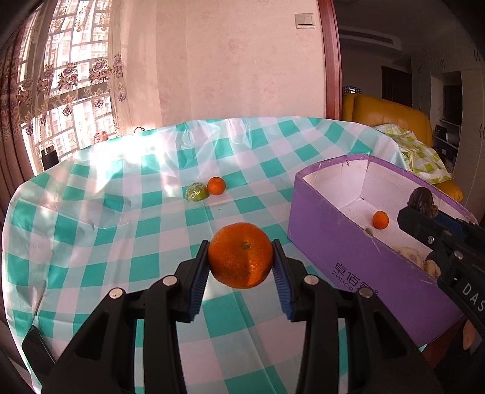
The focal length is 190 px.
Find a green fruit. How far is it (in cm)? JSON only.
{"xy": [197, 192], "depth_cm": 43.0}
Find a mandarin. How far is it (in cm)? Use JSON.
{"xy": [239, 253], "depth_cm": 9.7}
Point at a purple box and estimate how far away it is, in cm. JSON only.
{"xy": [337, 195], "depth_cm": 35.6}
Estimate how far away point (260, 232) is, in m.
0.110
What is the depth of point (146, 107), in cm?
87.5
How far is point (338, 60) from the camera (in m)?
0.542
